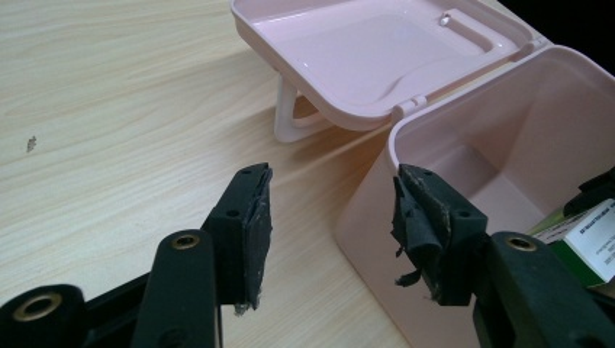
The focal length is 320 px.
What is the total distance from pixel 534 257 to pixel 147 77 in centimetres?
34.1

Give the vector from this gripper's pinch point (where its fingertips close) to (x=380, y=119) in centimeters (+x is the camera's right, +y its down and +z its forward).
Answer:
(3.3, -3.9, 6.8)

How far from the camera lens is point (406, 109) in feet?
0.564

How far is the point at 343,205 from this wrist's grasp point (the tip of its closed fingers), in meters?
0.172

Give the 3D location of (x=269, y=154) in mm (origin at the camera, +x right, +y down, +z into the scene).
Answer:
(-36, -18, 294)

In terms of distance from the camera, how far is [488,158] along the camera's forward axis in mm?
339

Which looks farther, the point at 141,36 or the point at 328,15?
the point at 141,36

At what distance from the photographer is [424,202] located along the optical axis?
91mm

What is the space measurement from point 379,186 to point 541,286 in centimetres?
12.1

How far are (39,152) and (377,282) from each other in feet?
0.933

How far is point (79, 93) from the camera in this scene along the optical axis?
287mm

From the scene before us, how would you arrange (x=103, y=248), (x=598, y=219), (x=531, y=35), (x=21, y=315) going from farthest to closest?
(x=531, y=35) → (x=103, y=248) → (x=598, y=219) → (x=21, y=315)

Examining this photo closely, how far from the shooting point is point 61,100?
28.0cm

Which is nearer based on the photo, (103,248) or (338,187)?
(103,248)

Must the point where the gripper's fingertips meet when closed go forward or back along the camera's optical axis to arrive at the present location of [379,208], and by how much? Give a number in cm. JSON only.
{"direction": "forward", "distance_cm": 7.1}

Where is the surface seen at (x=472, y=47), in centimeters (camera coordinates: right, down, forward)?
(14.7, -11.4, 27.9)

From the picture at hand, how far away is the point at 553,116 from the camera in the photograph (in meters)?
0.273

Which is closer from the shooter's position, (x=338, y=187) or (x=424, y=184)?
(x=424, y=184)

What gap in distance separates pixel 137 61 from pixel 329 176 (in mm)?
228

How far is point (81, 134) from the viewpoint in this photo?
0.876 ft

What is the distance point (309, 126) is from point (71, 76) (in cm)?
23.0

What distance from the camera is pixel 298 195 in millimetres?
278

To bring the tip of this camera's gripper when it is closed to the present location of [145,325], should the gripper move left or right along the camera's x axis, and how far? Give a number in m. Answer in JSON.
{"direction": "left", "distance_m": 0.035}

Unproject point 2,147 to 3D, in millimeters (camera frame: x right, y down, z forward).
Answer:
(-242, -21, 248)

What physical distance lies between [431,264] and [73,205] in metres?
0.261

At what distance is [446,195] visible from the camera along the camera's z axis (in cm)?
8.7

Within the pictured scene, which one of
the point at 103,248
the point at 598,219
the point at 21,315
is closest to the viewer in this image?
the point at 21,315
